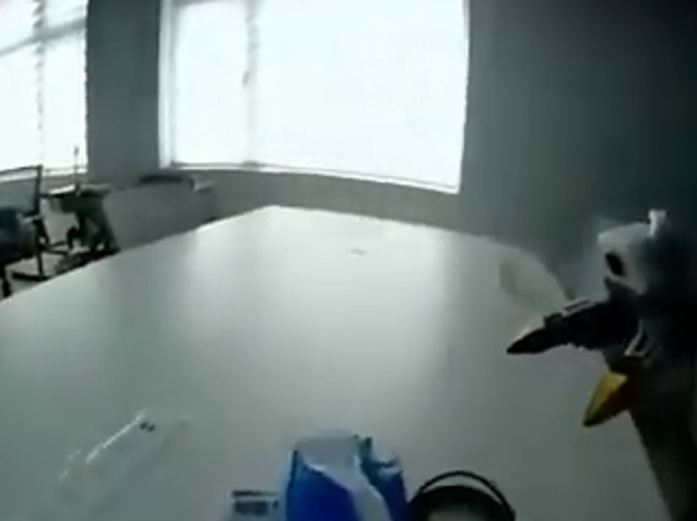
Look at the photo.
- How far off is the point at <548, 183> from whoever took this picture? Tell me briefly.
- Roughly 2.03 metres.
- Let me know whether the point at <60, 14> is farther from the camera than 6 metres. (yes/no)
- no
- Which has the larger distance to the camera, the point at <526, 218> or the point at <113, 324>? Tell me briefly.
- the point at <526, 218>
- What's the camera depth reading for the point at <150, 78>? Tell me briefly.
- About 2.58 metres.
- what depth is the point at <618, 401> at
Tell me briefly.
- 0.33 metres.
